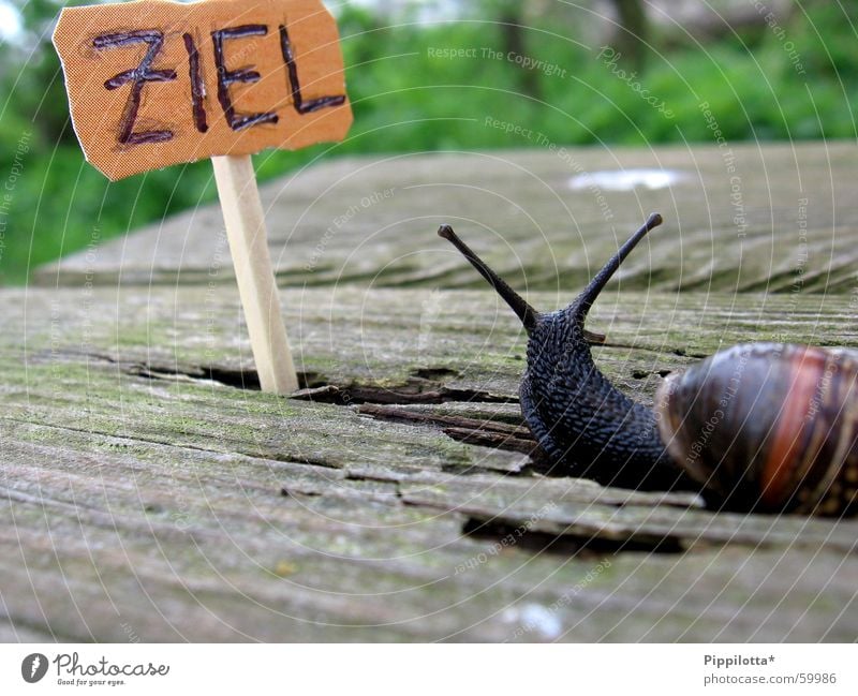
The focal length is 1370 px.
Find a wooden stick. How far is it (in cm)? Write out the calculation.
Position in the image: (254, 272)
Edges: (231, 157), (280, 393)
Span in pixels = sqrt((280 - 231)^2 + (393 - 157)^2) = 241 px
Actual span: about 2.1 cm
Distance from the camera = focal length * actual span / span in pixels = 1370 * 2.1 / 241 = 11.9 cm
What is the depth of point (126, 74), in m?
0.112
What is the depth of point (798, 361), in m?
0.092
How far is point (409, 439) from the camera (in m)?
0.106
